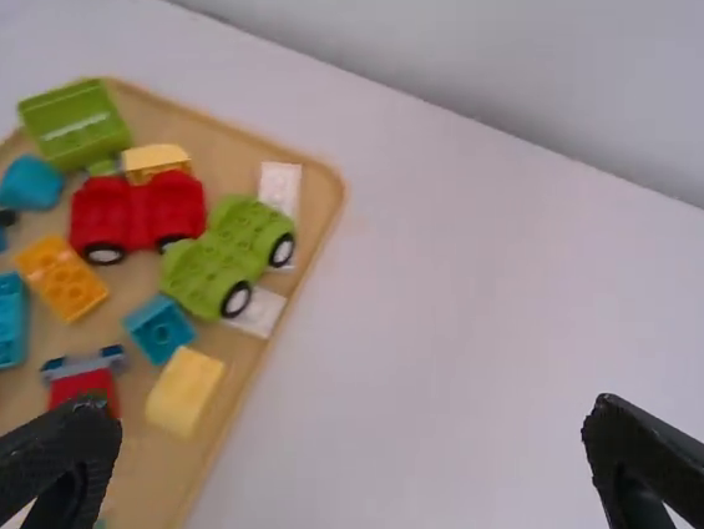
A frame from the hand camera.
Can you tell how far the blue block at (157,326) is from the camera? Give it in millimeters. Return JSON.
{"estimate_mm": 311}
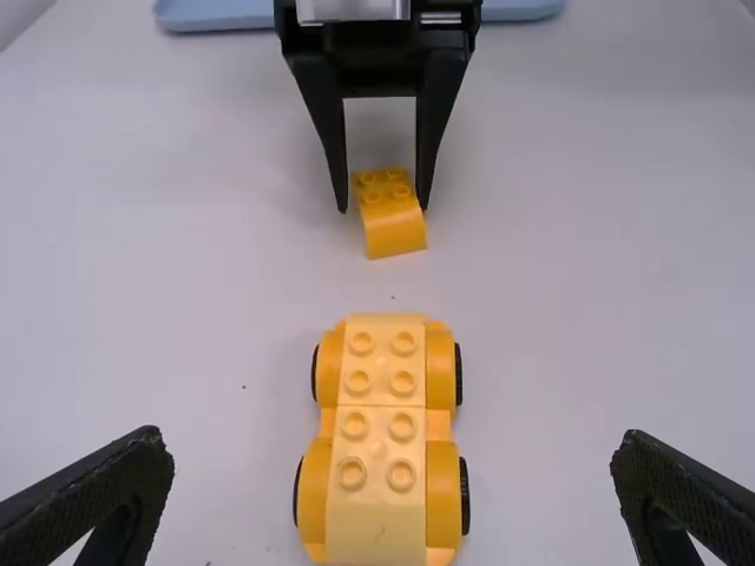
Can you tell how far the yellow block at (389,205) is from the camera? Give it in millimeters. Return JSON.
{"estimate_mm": 245}
